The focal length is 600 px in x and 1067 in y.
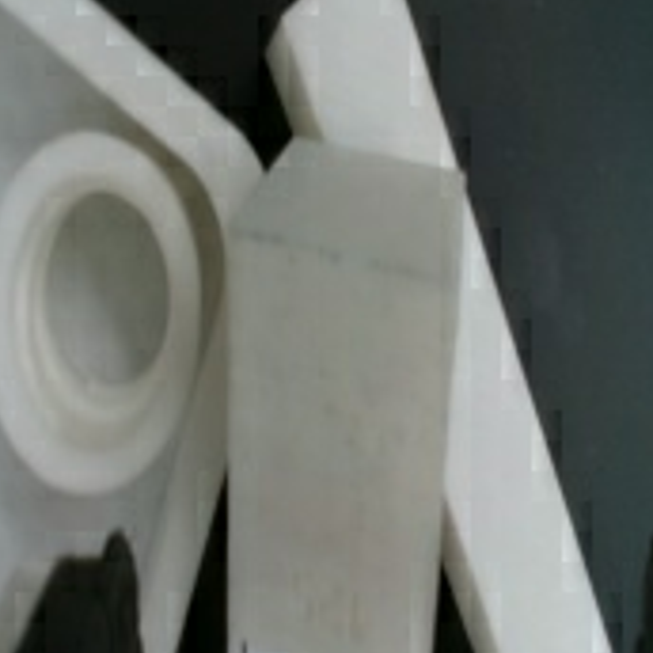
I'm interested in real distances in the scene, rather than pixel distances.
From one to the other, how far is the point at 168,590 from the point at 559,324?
0.328 feet

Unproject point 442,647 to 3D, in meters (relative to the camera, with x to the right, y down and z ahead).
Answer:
(0.029, 0.044, 0.148)

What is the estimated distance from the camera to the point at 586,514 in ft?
0.506

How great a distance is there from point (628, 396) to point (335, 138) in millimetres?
96

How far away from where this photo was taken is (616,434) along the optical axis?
0.507 ft

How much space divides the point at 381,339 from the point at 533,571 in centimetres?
5.9

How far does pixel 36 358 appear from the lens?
0.343 ft

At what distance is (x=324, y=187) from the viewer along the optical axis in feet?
0.295

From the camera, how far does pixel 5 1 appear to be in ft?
0.306

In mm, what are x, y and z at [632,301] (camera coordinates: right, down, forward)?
(79, -4, 153)

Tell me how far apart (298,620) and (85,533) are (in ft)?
0.188

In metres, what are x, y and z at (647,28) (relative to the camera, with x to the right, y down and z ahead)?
(0.082, -0.043, 0.148)

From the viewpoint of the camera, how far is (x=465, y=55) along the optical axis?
139mm

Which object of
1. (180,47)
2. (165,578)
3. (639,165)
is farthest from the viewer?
(639,165)

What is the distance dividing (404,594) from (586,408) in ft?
0.291

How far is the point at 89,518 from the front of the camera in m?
0.125

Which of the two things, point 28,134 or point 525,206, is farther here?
point 525,206

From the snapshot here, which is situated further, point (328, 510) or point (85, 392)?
point (85, 392)

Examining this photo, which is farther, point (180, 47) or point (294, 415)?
point (180, 47)

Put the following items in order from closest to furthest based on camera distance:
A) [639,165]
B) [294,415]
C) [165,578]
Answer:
[294,415], [165,578], [639,165]

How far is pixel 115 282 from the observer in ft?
0.402

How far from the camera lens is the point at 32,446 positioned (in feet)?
0.322

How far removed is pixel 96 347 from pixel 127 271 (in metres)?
0.010
